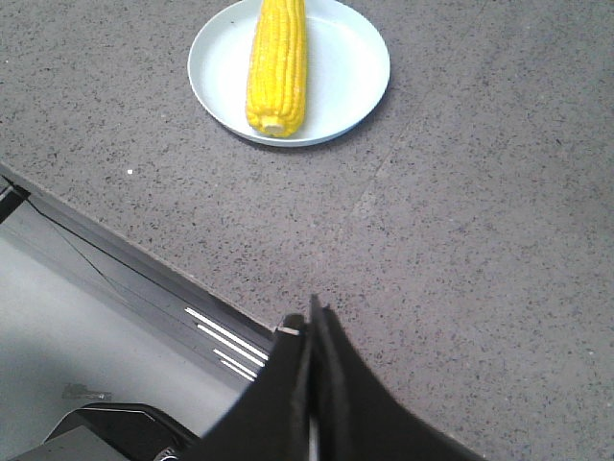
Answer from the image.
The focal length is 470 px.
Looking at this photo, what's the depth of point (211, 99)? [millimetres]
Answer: Close to 425 millimetres.
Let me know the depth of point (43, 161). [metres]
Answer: Around 0.399 metres.
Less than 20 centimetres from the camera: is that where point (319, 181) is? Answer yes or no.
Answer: No
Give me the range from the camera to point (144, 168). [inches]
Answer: Maybe 15.7 inches.
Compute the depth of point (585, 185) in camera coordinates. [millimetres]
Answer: 402 millimetres from the camera.
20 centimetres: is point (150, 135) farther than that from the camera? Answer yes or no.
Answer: Yes
